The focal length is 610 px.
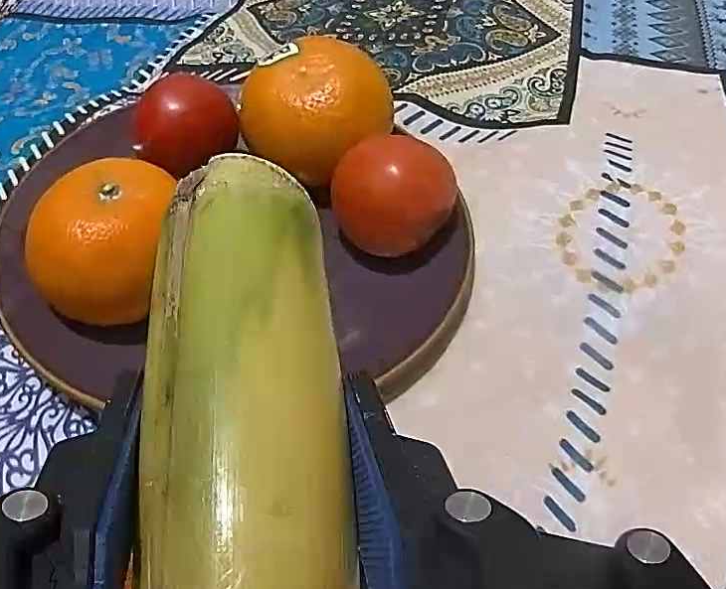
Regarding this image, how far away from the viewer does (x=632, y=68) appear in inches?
12.50

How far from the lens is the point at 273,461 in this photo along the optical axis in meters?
0.092

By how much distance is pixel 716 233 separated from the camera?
0.217 m

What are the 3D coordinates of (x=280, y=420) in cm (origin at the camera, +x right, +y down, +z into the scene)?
(-1.3, 2.0, 9.6)

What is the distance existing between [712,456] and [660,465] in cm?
1.9

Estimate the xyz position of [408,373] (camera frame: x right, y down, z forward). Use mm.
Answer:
(16, 27, 213)

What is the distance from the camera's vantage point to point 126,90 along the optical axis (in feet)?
1.107

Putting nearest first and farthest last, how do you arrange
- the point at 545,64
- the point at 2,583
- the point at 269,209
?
1. the point at 2,583
2. the point at 269,209
3. the point at 545,64

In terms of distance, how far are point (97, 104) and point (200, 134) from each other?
0.116 meters

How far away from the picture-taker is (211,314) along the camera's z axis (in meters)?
0.103

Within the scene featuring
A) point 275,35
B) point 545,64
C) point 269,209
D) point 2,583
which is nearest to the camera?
point 2,583

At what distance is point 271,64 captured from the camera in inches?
9.70

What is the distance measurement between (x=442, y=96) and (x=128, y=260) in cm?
19.8

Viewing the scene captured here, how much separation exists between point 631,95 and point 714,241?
0.119 metres

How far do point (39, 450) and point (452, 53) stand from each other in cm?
29.2

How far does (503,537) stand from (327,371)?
4.5 cm

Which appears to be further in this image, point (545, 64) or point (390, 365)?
point (545, 64)

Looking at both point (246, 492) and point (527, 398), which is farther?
point (527, 398)

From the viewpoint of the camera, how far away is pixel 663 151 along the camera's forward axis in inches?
10.12

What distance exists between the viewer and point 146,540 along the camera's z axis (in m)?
0.085

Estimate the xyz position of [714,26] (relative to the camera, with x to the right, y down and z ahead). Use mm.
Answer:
(237, -161, 324)

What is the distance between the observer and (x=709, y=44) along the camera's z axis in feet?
1.040

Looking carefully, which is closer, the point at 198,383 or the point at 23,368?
the point at 198,383
